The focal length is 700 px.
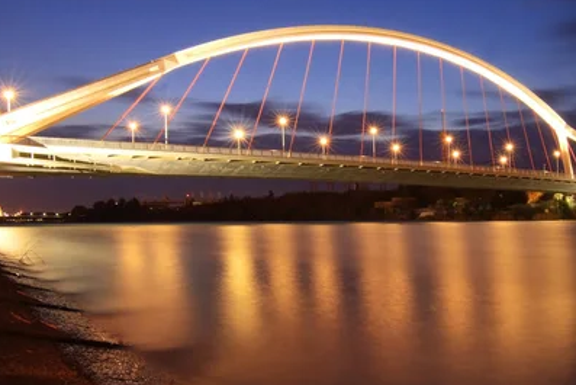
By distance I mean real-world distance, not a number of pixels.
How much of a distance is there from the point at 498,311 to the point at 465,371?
17.8 feet

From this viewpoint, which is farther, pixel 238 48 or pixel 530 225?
pixel 530 225

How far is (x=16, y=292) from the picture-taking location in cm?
1272

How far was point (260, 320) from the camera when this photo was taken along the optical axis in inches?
470

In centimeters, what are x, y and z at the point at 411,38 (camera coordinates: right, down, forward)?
(1043, -1300, 5844)

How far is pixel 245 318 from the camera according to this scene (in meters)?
12.2

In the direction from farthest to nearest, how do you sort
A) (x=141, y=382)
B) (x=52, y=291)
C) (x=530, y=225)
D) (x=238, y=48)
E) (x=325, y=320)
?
1. (x=530, y=225)
2. (x=238, y=48)
3. (x=52, y=291)
4. (x=325, y=320)
5. (x=141, y=382)

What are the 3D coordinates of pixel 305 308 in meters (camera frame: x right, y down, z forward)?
(0.34, 2.26, 13.56)

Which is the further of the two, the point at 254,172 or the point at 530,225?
the point at 530,225

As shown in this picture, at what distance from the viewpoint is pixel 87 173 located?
5552 centimetres

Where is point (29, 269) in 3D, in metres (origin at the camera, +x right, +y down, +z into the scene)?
(-7.60, 2.27, 20.83)

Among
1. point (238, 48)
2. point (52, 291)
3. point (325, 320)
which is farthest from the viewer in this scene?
point (238, 48)

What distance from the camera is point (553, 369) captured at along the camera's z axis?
7.78 meters

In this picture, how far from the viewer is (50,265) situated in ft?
78.2

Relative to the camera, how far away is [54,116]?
49879mm

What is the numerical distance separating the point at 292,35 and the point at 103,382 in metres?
51.2

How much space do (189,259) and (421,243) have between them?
16.8 metres

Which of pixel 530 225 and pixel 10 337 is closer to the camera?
pixel 10 337

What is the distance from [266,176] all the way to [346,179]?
7.24 metres

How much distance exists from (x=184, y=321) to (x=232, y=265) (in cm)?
1392

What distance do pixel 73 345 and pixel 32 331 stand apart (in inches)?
21.3

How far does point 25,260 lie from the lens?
2442cm

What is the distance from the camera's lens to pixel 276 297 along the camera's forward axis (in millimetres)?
15443
